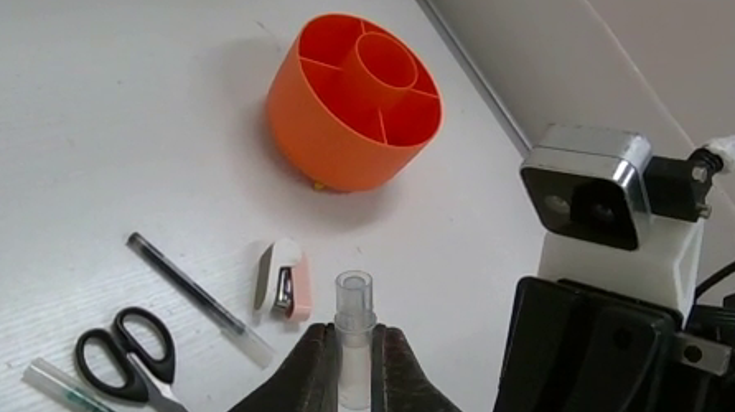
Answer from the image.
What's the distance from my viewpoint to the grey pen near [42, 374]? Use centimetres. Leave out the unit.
40.6
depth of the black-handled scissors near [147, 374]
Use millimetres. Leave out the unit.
443
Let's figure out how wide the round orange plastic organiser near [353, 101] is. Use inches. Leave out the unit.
5.3
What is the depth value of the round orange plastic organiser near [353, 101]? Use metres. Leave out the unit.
0.553
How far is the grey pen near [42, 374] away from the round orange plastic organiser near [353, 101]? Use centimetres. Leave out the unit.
32.0
